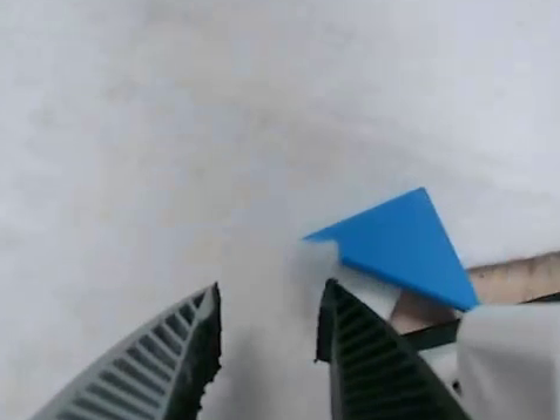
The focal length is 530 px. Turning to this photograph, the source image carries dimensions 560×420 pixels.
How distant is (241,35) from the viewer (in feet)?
0.581

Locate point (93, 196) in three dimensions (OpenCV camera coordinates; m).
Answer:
(-0.060, -0.004, 0.167)

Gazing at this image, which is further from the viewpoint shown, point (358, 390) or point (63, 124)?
point (63, 124)

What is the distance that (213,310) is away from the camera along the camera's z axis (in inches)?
4.70

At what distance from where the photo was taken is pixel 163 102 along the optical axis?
173 mm

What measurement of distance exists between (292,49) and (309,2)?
0.057 feet

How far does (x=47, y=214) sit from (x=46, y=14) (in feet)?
0.229

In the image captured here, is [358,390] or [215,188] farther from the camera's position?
[215,188]

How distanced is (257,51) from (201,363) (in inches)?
4.26

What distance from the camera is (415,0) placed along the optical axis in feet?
0.586

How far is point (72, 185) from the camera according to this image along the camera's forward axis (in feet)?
0.548

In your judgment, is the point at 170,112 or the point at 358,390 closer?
the point at 358,390

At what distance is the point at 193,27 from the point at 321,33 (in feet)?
0.141

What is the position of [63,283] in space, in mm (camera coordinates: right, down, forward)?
(-67, 23, 161)

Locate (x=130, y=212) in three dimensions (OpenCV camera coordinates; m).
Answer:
(-0.047, 0.001, 0.166)

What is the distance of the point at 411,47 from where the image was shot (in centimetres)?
17.6

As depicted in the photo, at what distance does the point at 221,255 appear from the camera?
16.4 centimetres

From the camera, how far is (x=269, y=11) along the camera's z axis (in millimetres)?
178

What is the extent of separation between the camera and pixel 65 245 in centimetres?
16.3

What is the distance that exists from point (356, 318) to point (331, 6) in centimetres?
11.1

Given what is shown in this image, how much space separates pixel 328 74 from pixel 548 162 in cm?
7.3
